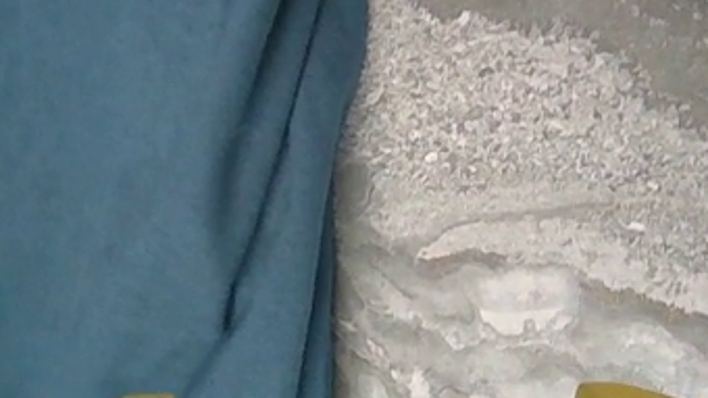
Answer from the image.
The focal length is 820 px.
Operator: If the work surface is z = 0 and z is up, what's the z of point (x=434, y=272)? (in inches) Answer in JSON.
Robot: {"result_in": 0.0}
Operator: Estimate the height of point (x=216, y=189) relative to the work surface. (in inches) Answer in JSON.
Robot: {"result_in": 0.8}
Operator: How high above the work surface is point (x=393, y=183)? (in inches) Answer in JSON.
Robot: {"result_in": 0.0}
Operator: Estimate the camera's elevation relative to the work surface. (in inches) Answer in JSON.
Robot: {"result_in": 6.7}
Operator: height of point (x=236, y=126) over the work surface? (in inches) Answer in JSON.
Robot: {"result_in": 0.7}
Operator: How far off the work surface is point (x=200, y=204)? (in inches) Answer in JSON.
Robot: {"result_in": 0.8}
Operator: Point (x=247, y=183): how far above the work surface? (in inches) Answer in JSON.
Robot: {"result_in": 0.6}
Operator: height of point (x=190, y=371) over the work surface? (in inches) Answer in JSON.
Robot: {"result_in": 0.6}
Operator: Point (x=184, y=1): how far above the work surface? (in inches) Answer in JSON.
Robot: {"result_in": 0.7}
